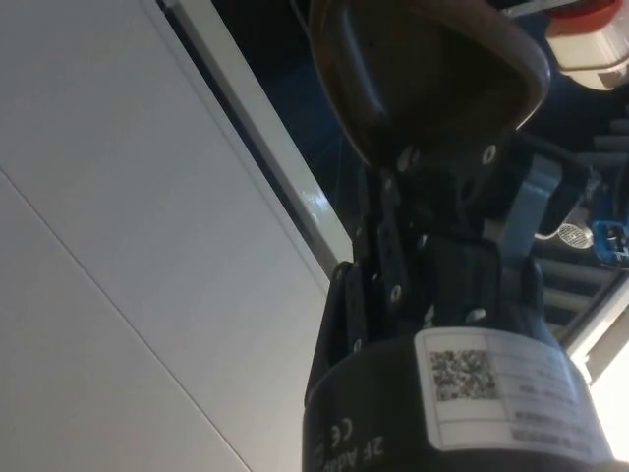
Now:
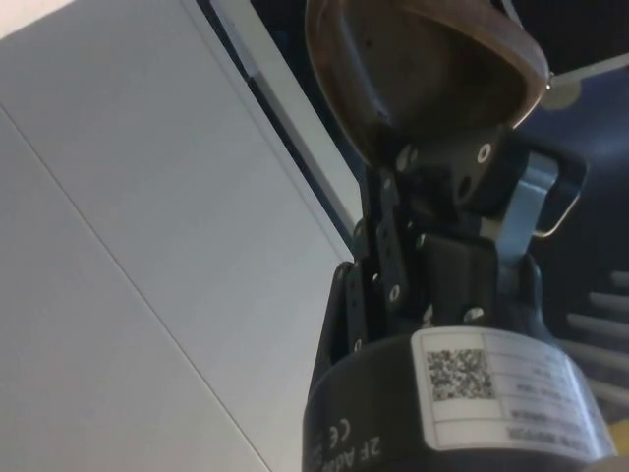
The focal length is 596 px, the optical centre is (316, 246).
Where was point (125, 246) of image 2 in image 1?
[41, 193]
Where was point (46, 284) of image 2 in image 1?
out of view
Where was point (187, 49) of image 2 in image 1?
out of view
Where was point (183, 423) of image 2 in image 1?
[112, 369]
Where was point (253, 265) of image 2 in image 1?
[178, 211]
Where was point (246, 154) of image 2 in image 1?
[167, 96]
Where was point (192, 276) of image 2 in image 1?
[115, 223]
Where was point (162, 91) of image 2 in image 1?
[74, 27]
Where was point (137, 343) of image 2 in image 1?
[59, 292]
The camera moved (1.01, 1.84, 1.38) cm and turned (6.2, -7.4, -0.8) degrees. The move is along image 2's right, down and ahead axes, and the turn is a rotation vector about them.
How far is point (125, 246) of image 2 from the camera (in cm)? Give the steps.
Same point in image 1: (41, 193)
Lens distortion: small
Without the rotation = (41, 193) rotated by (-6.2, 7.4, 0.8) degrees = (131, 256)
Shift in y = 256 - 246 = 10 px
Pixels from centre = 256 - 246 = 10 px
Depth = (focal length * move down - pixels from centre * move ahead) / shift = (596 * 1.84 - 10 * 1.38) / 10 = (1096.64 - 13.8) / 10 = 1082.84 / 10 = 108.3 cm
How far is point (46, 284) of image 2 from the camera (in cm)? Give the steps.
Same point in image 1: out of view, so can't triangulate
Depth by eye ≈ 107.5 cm
